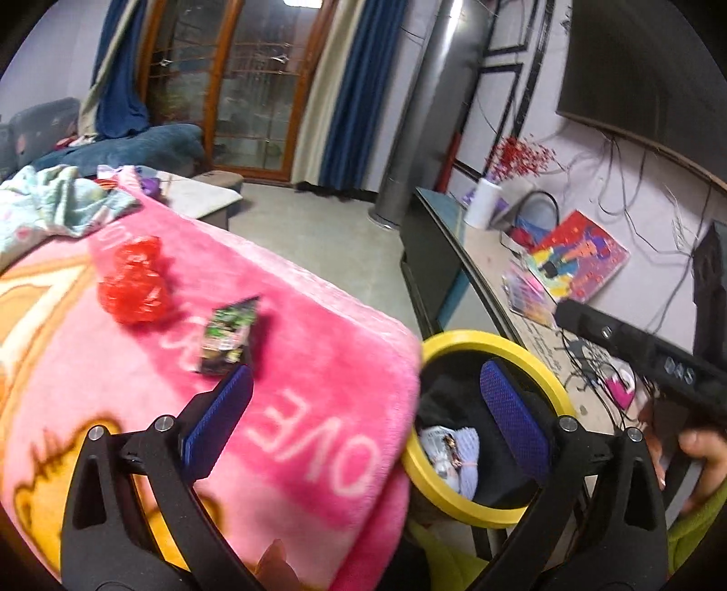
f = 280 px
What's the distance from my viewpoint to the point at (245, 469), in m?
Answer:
0.13 metres
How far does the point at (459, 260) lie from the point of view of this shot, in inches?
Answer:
32 inches
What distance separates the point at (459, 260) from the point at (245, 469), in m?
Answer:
0.80 metres
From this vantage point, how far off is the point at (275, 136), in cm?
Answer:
201 centimetres
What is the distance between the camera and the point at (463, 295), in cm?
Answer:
80 centimetres
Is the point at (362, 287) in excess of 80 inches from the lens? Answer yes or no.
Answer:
No
